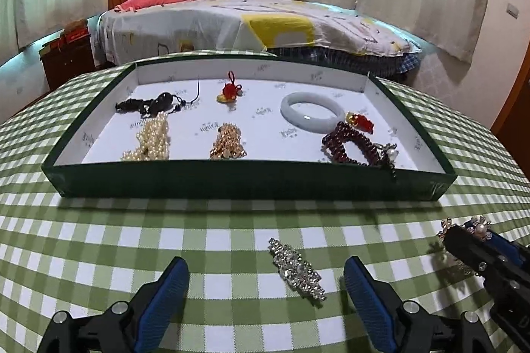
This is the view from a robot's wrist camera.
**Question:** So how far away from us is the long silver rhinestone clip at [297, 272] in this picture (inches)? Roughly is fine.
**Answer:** 5

